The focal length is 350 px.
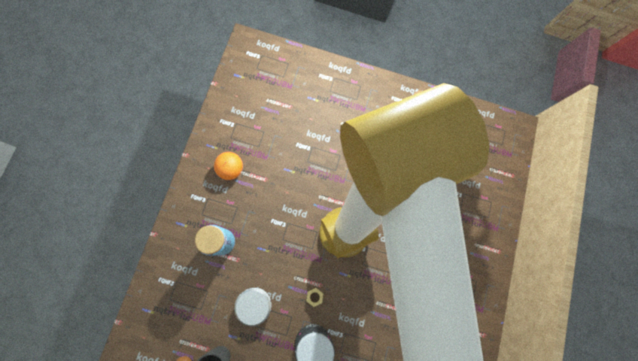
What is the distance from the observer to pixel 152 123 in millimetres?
1748

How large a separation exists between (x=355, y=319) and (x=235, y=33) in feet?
2.792

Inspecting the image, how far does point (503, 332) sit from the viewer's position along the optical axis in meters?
0.896

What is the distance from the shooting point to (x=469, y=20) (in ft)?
6.563

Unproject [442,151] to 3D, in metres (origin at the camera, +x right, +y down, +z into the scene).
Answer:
(0.104, -0.024, 0.299)

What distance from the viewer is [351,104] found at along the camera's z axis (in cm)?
100.2

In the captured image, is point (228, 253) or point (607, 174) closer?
point (228, 253)

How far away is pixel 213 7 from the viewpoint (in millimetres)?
1905

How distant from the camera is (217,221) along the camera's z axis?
2.981 ft

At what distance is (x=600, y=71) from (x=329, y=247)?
2.067 metres

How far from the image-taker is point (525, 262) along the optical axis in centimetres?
89.5

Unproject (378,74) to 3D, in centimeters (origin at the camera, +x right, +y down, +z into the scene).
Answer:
(17.1, -30.7, 102.7)

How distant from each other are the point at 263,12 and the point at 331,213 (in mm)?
1464

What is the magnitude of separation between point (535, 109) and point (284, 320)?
5.863 feet

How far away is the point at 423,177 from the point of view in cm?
30.1

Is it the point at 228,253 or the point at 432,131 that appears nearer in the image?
the point at 432,131

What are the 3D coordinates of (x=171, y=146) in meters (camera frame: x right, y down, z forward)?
(-0.720, -0.168, 1.732)

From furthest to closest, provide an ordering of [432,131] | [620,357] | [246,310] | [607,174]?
1. [607,174]
2. [620,357]
3. [246,310]
4. [432,131]

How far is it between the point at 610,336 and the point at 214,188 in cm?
197.1

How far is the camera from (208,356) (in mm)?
816

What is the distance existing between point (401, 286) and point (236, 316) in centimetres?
61.9

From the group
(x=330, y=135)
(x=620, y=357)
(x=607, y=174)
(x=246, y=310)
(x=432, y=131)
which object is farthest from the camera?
(x=607, y=174)

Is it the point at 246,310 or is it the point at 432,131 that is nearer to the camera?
the point at 432,131
